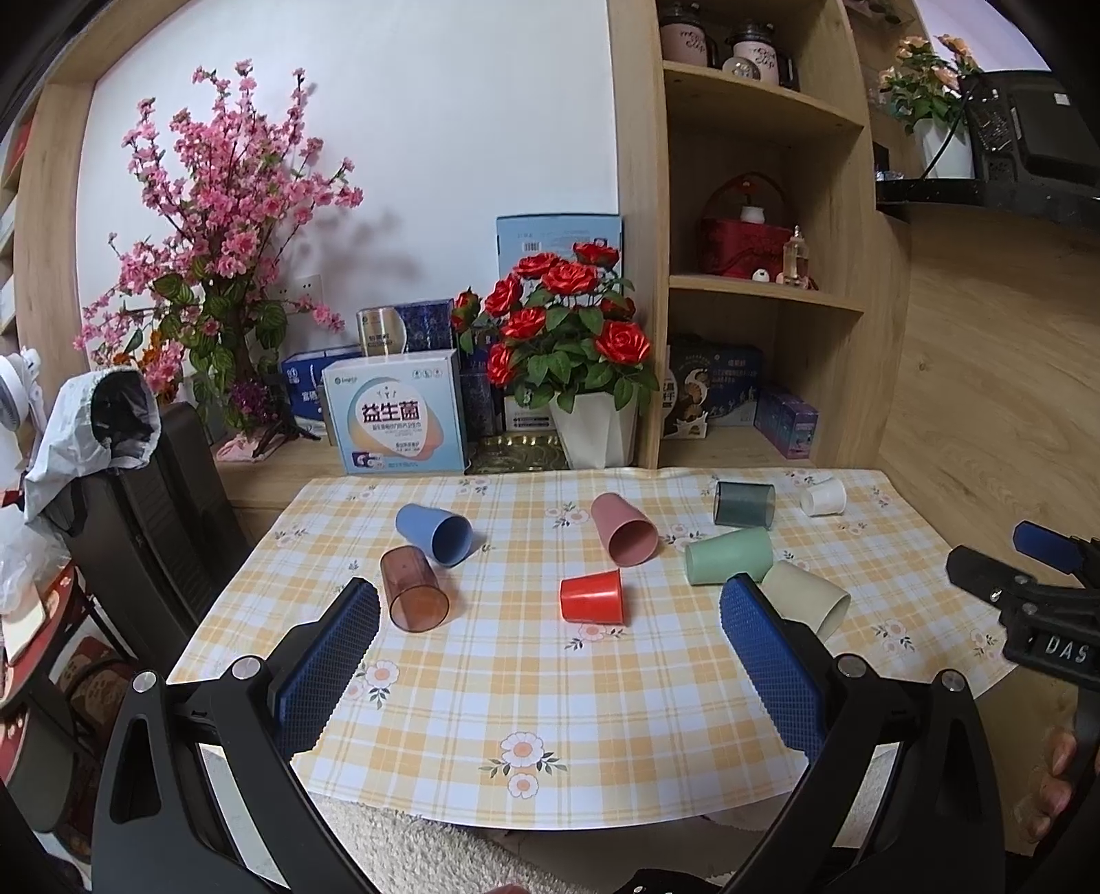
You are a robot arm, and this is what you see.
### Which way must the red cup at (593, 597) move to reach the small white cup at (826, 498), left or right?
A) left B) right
B)

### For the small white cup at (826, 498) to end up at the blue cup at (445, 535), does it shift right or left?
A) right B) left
B)

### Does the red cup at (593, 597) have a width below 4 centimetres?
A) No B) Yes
A)

